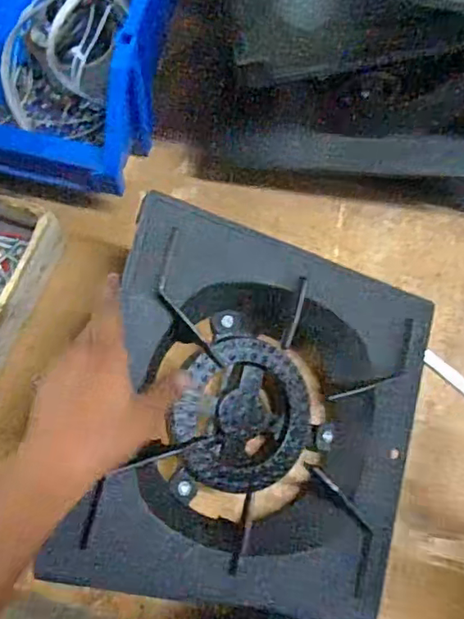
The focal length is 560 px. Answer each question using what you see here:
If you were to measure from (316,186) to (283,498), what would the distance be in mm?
333

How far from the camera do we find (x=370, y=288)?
1.669 ft

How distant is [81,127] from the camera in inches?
24.38

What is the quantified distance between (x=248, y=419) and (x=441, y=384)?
208mm

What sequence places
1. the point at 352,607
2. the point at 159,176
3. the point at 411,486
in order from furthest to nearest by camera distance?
the point at 159,176
the point at 411,486
the point at 352,607

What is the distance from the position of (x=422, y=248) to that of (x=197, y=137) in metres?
0.27

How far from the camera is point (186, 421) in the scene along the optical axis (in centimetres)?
47.4

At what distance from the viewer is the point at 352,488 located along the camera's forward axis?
1.679ft

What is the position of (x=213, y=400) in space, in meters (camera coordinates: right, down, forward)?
(-0.018, 0.078, 0.489)

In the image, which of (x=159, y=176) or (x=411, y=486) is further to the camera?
(x=159, y=176)

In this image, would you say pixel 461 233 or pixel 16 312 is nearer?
pixel 16 312

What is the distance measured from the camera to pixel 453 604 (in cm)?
52.4

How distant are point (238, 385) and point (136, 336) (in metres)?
0.12

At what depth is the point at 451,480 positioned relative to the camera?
22.09 inches

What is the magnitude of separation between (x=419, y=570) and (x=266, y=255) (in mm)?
321

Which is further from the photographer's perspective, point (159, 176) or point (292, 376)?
point (159, 176)

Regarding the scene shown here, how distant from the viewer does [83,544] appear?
393 mm

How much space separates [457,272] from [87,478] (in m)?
0.45

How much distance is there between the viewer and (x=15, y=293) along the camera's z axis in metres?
0.51

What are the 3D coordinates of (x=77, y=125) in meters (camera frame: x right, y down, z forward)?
(-0.176, -0.209, 0.620)

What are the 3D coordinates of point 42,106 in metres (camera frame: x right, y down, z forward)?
(-0.221, -0.235, 0.630)

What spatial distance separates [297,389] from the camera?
524mm

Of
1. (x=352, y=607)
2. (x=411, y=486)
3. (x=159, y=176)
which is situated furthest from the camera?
(x=159, y=176)
